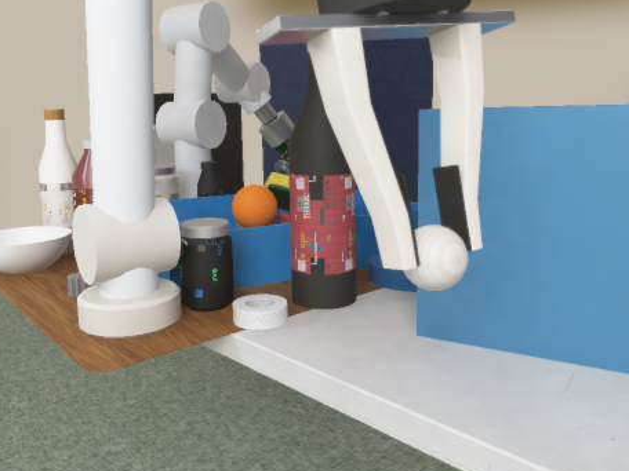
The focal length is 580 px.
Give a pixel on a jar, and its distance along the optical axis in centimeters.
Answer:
(206,265), 63.2 centimeters

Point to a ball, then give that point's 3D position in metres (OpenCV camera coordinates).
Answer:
[437,258], at (0.053, 0.009, 0.256)

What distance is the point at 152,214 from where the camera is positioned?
0.586m

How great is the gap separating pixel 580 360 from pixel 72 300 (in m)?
0.547

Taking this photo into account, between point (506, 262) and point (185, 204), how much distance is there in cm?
60.4

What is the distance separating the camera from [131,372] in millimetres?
2338

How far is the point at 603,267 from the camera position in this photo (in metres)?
0.492

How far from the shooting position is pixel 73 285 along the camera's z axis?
701 millimetres

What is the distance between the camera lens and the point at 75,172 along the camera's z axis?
2.875 feet

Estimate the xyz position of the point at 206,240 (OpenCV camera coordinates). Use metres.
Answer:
(-0.120, 0.005, 0.631)

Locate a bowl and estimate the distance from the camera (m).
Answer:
(22, 254), 0.772 m

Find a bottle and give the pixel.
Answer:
[57, 175]

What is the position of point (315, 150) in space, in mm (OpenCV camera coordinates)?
(-1, -92, 618)

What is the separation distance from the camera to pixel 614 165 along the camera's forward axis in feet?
1.551

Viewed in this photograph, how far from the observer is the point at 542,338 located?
0.527 metres

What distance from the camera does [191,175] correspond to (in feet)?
3.651

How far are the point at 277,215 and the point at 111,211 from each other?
13.56 inches
